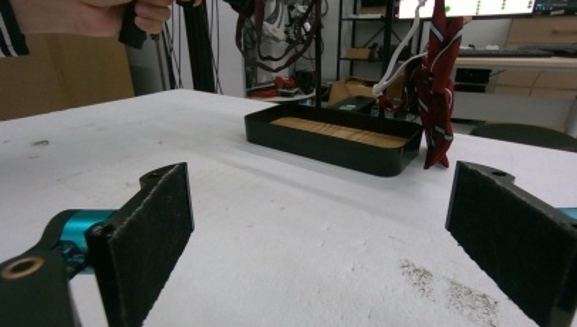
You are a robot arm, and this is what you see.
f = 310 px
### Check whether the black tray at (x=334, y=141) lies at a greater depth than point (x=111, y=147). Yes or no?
no

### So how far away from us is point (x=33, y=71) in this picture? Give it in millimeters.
Looks like 1518 mm.

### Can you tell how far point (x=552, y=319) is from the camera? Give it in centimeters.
That's 6.2 cm.

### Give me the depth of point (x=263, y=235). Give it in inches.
I'd say 8.5 in.

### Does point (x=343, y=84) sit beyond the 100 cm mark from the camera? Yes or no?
yes

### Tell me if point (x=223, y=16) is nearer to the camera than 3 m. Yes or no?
yes

